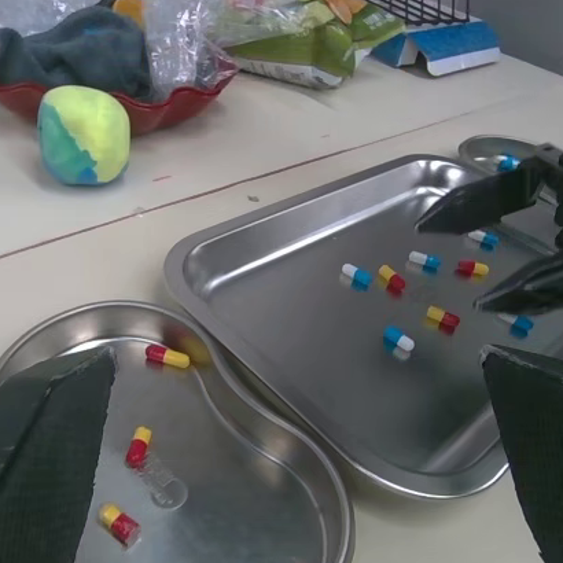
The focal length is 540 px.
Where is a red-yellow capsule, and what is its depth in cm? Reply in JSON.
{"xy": [136, 452], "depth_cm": 23.2}
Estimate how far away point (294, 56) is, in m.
0.563
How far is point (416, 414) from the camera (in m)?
0.273
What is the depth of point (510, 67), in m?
0.771
